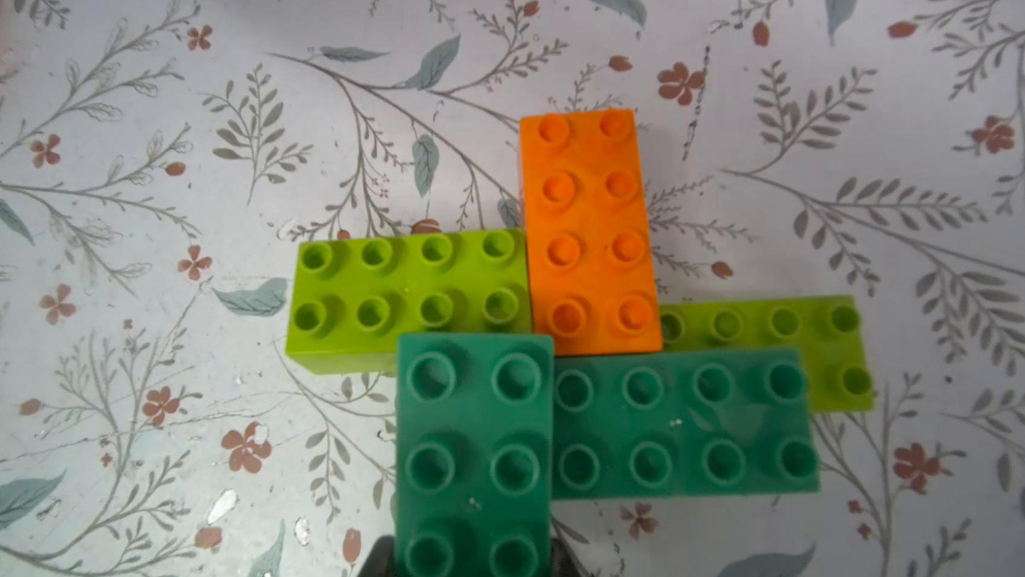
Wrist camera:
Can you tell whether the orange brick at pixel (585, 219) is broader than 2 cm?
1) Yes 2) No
1
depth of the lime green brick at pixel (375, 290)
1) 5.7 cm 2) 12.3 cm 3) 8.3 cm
2
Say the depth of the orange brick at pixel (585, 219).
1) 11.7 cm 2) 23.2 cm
1
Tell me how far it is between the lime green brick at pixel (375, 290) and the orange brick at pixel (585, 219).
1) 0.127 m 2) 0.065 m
2
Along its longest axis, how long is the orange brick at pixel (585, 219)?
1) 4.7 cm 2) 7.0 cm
2
